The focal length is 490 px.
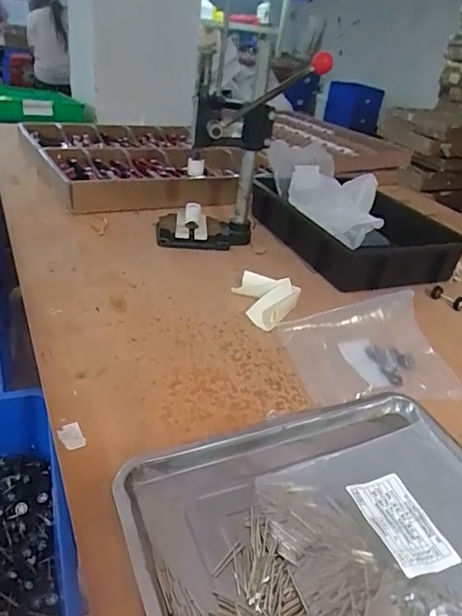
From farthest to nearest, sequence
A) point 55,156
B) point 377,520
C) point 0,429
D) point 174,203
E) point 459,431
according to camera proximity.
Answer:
point 55,156 → point 174,203 → point 0,429 → point 459,431 → point 377,520

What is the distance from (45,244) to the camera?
102.3 centimetres

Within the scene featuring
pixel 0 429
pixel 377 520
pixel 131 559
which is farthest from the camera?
pixel 0 429

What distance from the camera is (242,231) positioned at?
1.077 m

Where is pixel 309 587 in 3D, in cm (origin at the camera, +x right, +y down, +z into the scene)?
(6.7, 23.8, 41.6)

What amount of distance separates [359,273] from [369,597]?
62.9 centimetres

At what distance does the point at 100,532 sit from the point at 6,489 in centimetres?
44.9

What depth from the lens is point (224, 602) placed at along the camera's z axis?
40.1 centimetres

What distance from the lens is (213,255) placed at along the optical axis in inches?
40.25

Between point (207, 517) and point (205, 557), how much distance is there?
0.137ft

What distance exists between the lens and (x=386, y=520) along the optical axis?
1.515ft

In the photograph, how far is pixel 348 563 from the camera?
0.439 m

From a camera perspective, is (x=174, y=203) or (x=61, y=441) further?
(x=174, y=203)

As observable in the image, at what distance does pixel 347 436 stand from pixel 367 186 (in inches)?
31.56

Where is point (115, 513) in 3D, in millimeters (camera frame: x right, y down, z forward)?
(-110, 195, 464)

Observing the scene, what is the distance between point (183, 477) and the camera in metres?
0.510

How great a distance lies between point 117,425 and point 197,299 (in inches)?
12.89

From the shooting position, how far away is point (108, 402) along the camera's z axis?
59.2cm

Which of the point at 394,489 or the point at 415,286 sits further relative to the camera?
the point at 415,286

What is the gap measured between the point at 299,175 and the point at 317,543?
97.7 centimetres

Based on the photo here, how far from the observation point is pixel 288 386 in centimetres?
66.4

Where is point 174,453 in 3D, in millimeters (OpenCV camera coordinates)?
(-59, 153, 513)

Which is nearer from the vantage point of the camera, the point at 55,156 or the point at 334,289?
the point at 334,289
